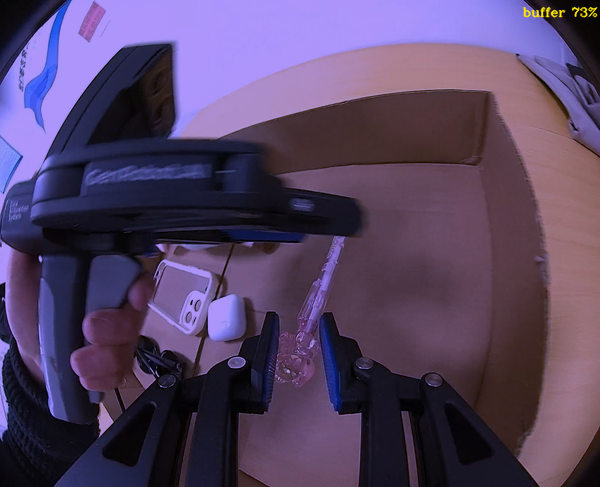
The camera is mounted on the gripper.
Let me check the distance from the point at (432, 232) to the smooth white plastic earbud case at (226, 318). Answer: About 7.6 inches.
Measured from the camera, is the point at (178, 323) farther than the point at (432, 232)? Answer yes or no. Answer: Yes.
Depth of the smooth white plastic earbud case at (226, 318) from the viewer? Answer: About 7.8 inches.
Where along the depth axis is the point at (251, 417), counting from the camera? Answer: About 6.6 inches.
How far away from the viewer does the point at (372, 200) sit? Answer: About 7.8 inches.
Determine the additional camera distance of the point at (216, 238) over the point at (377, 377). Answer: About 3.2 inches.
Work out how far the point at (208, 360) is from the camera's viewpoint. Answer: About 8.4 inches.
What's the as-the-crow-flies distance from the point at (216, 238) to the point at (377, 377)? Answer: About 5.0 inches.
